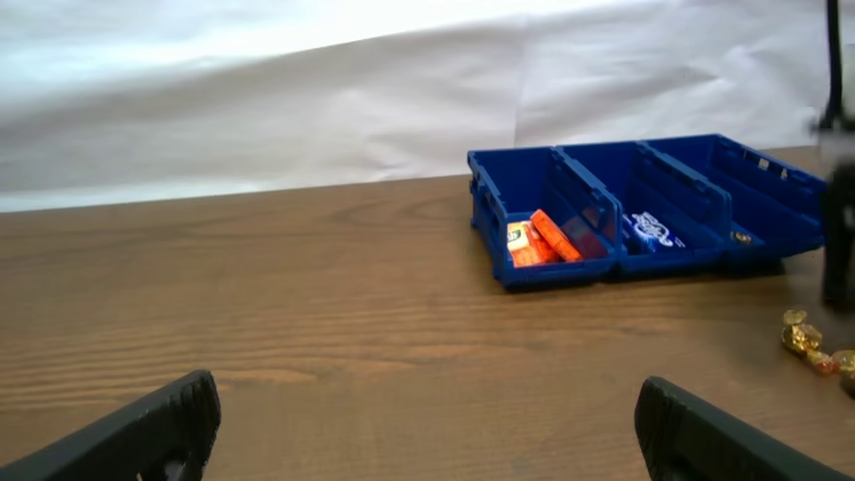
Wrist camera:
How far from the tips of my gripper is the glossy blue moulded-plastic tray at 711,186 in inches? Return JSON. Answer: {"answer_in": 15.5}
